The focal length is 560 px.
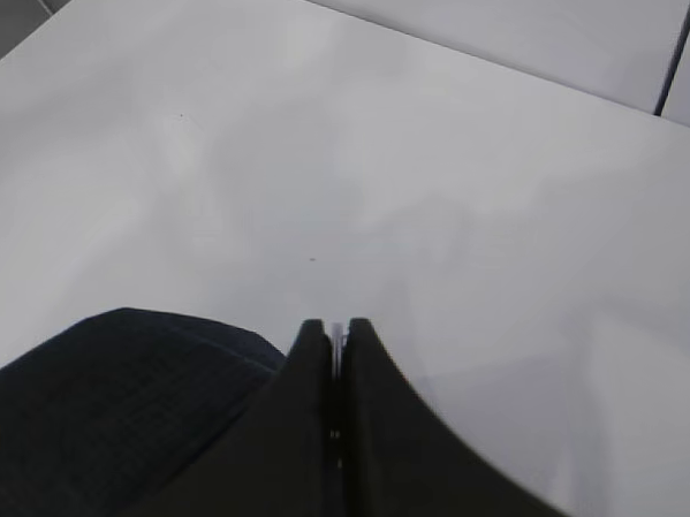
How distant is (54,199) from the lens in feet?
1.36

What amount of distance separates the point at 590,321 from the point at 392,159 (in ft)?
0.49

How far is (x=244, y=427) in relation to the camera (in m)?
0.08

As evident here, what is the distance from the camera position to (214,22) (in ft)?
1.53

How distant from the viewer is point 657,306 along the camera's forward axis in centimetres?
27.5

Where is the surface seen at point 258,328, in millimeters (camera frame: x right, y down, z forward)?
(-49, 40, 322)

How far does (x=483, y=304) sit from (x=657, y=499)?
11.0cm

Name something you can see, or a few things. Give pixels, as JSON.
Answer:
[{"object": "bag", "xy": [108, 412]}]

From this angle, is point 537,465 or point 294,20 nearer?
point 537,465

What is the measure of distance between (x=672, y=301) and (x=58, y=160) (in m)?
0.42

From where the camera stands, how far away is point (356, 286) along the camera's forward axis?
0.32 meters

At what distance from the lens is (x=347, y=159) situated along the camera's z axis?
36.4 centimetres

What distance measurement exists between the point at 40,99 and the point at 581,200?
432 millimetres

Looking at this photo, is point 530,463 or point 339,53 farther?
point 339,53

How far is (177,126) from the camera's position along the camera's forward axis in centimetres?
41.9

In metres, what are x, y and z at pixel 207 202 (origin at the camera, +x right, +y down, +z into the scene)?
(-0.092, -0.038, 0.376)

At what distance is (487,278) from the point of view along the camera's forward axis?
30.3 centimetres
